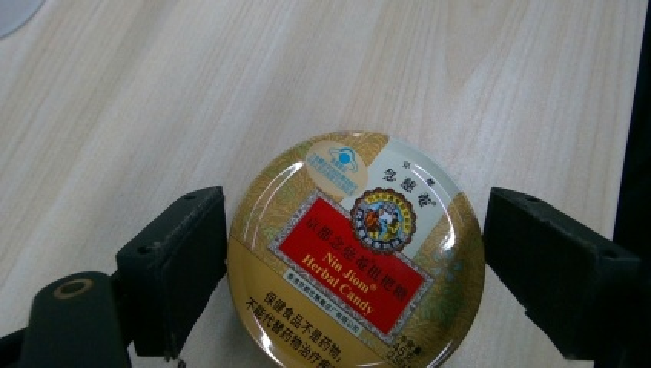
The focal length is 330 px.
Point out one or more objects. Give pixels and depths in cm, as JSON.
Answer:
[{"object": "round gold tin", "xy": [356, 256], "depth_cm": 9.0}]

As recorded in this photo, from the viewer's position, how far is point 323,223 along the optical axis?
92mm

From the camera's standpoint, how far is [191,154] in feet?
0.389

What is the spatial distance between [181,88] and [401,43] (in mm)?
87

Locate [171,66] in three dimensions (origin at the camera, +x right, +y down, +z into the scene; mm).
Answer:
(-58, -45, 125)

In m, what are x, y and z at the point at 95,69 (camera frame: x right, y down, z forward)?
(-0.086, -0.043, 0.124)

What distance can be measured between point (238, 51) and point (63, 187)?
0.258 ft

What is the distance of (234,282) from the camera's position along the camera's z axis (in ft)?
0.279

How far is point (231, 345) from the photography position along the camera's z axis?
0.106 m

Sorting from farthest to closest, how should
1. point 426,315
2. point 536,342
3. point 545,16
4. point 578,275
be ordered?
point 545,16 → point 536,342 → point 426,315 → point 578,275

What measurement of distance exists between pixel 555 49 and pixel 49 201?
200 millimetres

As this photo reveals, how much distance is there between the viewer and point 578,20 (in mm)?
140

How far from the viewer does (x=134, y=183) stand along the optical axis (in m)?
0.115

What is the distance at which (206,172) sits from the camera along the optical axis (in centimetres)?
11.7

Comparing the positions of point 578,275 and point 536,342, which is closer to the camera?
point 578,275

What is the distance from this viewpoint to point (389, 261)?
0.296 ft

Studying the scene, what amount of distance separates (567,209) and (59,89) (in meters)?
0.192

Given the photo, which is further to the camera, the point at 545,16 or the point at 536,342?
the point at 545,16
